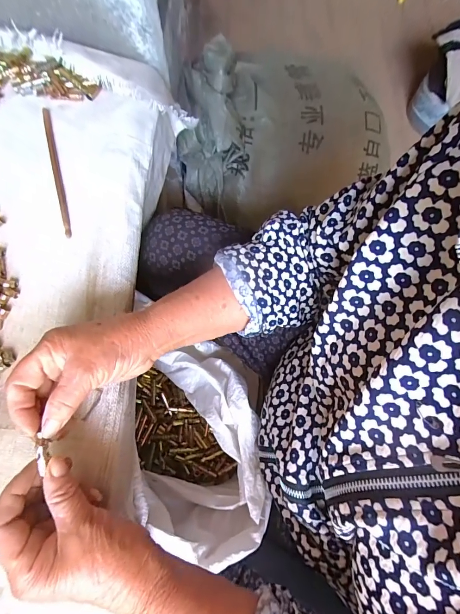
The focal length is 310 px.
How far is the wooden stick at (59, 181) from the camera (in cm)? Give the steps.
Opposite edges: (44, 107), (69, 238)
True size ≈ 15.6 cm
Size in pixels = √((69 − 44)² + (238 − 107)²) = 133 px
Depth = focal length × true size ÷ size in pixels = 310 × 15.6 ÷ 133 = 36.4 cm
